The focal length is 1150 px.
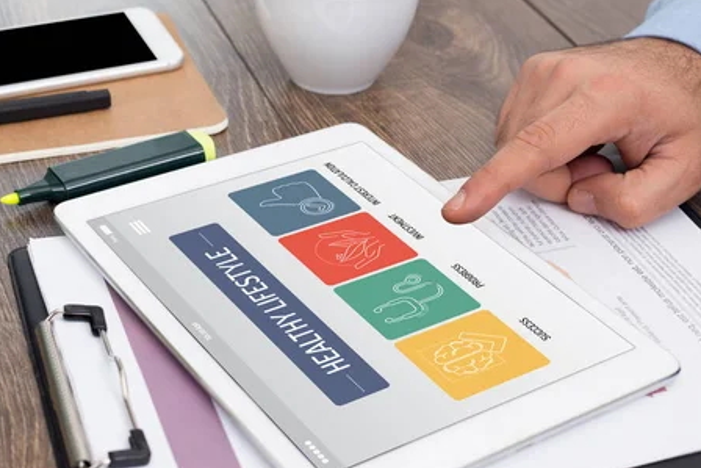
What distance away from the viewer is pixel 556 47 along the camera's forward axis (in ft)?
3.39

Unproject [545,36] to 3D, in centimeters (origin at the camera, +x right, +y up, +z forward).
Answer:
(18, 18, 105)

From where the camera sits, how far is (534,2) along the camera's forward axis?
112 cm

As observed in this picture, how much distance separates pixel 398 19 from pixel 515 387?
1.28 ft

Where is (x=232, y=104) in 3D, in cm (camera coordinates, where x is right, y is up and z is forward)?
(-10, 10, 92)

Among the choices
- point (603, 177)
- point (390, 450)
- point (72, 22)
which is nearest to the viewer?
point (390, 450)

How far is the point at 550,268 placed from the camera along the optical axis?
713 millimetres

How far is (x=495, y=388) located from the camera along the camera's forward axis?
2.01 ft

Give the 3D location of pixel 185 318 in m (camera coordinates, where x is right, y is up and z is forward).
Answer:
(-0.09, -0.05, 0.66)

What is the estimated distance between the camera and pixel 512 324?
66 cm

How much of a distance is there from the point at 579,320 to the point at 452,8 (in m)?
0.51

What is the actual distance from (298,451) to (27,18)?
2.00 ft

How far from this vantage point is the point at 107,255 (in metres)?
0.70

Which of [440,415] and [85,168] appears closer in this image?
[440,415]

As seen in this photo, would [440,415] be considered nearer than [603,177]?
Yes

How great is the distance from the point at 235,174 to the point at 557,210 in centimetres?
23

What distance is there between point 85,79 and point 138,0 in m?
0.18

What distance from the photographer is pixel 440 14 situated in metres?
1.09

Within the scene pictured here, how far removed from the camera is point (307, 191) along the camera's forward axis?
0.77 meters

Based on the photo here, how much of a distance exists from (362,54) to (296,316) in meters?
0.32

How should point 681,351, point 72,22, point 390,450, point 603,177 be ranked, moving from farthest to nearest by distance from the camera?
1. point 72,22
2. point 603,177
3. point 681,351
4. point 390,450

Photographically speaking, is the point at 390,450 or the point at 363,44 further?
the point at 363,44

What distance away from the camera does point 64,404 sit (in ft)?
1.98
